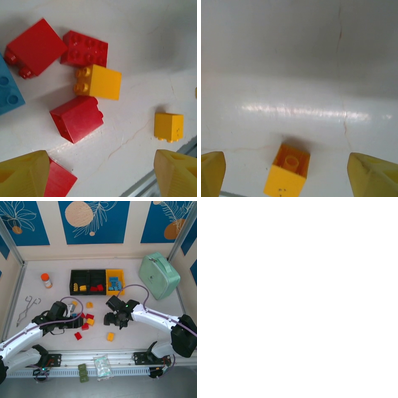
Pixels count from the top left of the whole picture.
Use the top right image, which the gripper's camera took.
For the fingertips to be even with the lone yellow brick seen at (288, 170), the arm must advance 3 centimeters.
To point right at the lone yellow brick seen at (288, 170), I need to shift 0 centimeters right and 4 centimeters down.
